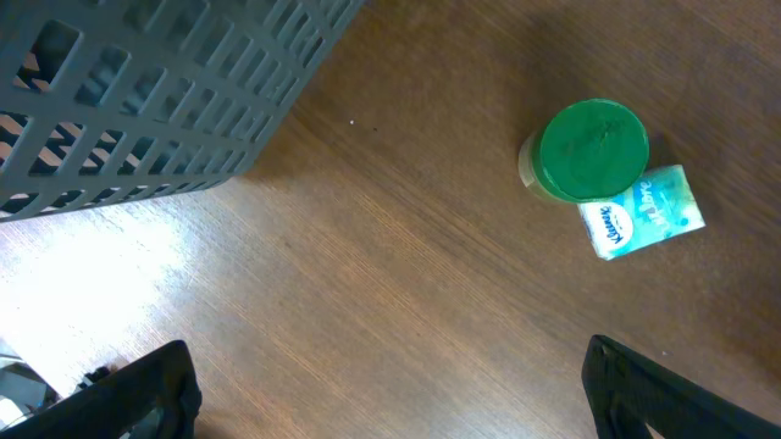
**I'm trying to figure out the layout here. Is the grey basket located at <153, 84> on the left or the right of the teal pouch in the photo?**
left

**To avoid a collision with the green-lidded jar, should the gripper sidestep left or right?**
left

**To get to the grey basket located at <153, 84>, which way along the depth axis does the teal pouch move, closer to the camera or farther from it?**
closer

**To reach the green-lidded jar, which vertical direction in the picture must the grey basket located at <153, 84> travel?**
down

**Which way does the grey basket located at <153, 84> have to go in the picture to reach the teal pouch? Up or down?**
down

